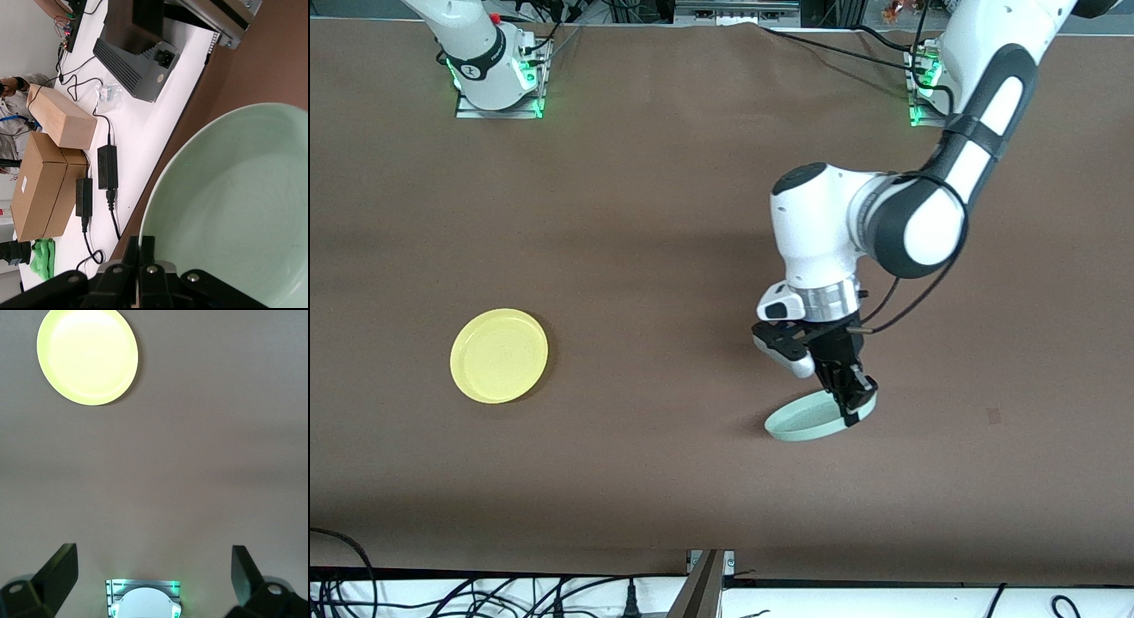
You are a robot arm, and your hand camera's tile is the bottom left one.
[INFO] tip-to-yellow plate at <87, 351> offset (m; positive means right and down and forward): (-0.151, -0.219, 0.357)
